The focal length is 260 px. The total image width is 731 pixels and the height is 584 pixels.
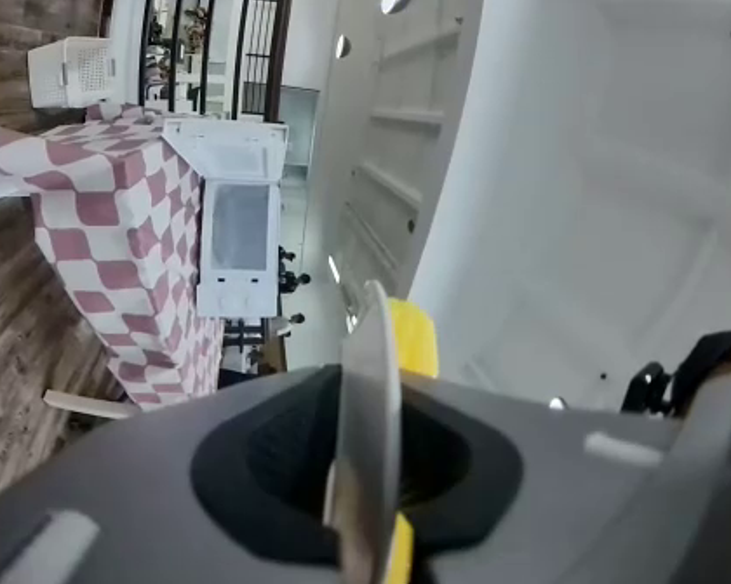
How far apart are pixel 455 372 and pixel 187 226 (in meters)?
3.80

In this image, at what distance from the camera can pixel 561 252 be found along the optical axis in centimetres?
226.4

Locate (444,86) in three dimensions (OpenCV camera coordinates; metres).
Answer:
(1.243, -2.930, 3.026)

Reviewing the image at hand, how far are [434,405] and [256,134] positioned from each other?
51.5 cm

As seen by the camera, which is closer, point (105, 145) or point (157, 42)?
point (105, 145)

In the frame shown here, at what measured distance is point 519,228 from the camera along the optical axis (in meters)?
2.24

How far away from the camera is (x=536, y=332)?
2.66m

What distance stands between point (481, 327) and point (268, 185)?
301.7 cm

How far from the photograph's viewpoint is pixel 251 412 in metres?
0.07

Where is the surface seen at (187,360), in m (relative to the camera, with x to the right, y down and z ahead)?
(-0.485, 0.211, 0.642)

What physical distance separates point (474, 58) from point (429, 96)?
8.995 ft

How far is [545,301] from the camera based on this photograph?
2529 millimetres

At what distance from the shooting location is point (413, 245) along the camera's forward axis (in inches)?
84.89

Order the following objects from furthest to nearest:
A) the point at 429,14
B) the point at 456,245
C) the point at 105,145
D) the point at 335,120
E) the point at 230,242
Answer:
the point at 335,120 → the point at 429,14 → the point at 456,245 → the point at 230,242 → the point at 105,145

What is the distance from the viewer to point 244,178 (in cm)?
69.5

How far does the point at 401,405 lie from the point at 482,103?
6.525 feet

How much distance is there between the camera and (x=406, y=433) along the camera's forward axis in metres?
0.09

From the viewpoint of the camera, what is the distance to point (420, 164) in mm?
3979

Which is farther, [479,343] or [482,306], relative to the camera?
[479,343]

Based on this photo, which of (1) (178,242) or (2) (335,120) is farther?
(2) (335,120)

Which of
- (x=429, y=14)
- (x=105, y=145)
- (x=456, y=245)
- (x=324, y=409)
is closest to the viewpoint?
(x=324, y=409)

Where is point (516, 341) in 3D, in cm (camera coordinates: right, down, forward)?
(174.3, 62.3, 293.0)

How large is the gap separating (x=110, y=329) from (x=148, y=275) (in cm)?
23.2
